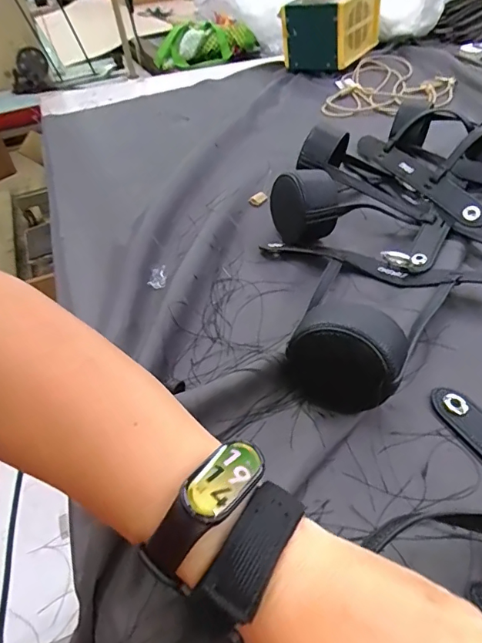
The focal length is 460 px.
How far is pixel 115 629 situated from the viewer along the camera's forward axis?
239 mm

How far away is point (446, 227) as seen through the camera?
0.473m

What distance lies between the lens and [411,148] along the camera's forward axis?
1.913ft

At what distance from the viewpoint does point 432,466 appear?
30.2cm

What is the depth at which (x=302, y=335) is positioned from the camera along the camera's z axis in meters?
0.310

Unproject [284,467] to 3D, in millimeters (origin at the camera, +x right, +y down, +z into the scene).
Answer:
(28, 95, 296)

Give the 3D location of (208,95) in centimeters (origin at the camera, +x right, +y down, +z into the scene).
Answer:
(-6.2, -42.4, 85.8)

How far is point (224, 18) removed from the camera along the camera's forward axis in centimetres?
111.7

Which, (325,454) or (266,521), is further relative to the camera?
(325,454)

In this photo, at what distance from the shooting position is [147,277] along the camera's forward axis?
1.450 ft

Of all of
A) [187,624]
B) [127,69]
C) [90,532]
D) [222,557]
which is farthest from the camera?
[127,69]

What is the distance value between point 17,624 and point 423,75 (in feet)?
3.403

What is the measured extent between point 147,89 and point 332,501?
0.874m

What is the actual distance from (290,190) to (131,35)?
97.3cm

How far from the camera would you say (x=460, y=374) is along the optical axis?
0.354 meters

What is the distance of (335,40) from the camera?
820 mm

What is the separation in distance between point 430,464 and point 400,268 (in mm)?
207

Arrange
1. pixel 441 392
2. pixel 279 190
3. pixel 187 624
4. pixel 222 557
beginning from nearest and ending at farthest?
pixel 222 557 → pixel 187 624 → pixel 441 392 → pixel 279 190

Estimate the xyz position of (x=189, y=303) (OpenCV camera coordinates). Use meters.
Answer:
(-0.046, -0.016, 0.410)

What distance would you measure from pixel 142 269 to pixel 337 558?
12.72 inches

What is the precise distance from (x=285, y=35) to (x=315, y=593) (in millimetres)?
957

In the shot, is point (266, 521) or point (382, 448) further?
point (382, 448)
